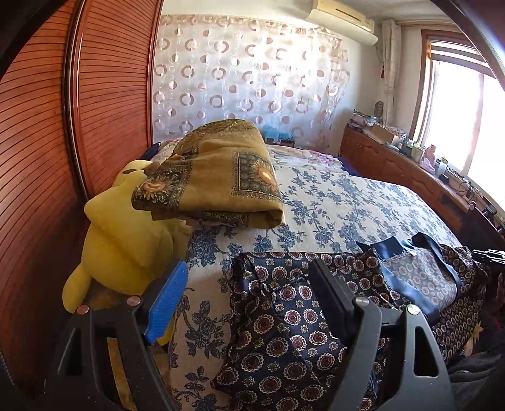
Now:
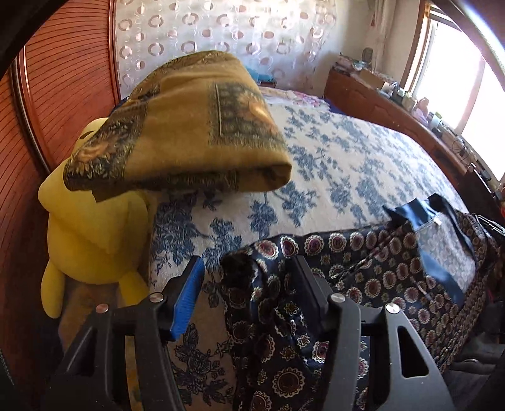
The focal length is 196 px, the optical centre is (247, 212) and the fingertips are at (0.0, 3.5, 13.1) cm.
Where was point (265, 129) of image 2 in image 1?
[267, 187]
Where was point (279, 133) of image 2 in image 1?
[277, 191]
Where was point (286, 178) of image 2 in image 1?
[280, 220]
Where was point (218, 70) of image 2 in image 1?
[240, 140]
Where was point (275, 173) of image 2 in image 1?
[272, 216]
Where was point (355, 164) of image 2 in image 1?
[343, 213]
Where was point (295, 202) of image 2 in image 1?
[287, 238]
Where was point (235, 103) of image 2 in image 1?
[250, 169]
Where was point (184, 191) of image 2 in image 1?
[212, 223]
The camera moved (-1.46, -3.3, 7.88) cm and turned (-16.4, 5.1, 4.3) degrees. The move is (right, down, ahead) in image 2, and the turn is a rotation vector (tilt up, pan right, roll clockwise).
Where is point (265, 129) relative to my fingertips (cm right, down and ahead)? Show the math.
Match in image 1: (267, 187)
Lens distortion: small
Corrected for the turn = (267, 187) rotated by (16.4, -5.1, -4.3) degrees = (246, 125)
Shift in x = 246 - 265 = -19 px
Pixels from centre = 246 - 247 = -1 px
Depth = (focal length * move right - pixels from centre * move ahead) / shift = (196 * (-1.46) - (-1) * 7.88) / (-19) = (-286.16 - (-7.88)) / (-19) = -278.28 / (-19) = 14.6 cm
Right of the camera ≈ 1.4 cm
Down from the camera ≈ -6.6 cm
From the fingertips = (right, down, depth) - fingertips = (1.4, -6.6, 14.6) - (0.0, 3.5, 13.1) = (1.4, -10.1, 1.5) cm
Would the fingertips close on that exact spot? no
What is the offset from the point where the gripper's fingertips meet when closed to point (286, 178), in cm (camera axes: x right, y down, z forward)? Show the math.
Match in image 1: (280, 220)
Lens distortion: small
Corrected for the turn = (280, 220) rotated by (16.4, -5.1, -4.3) degrees = (261, 161)
Shift in x = 261 - 286 = -25 px
Pixels from centre = 261 - 247 = 14 px
Depth = (focal length * move right - pixels from centre * move ahead) / shift = (196 * (-1.46) - 14 * 7.88) / (-25) = (-286.16 - 110.32) / (-25) = -396.48 / (-25) = 15.9 cm
Right of the camera = (x - centre x) * depth / focal length = (286 - 247) * 15.9 / 196 = 3.2 cm
Down from the camera = (y - centre y) * depth / focal length = (178 - 212) * 15.9 / 196 = -2.8 cm
From the fingertips = (right, down, depth) - fingertips = (3.2, -2.8, 15.9) - (0.0, 3.5, 13.1) = (3.2, -6.3, 2.8) cm
Would the fingertips close on that exact spot? no
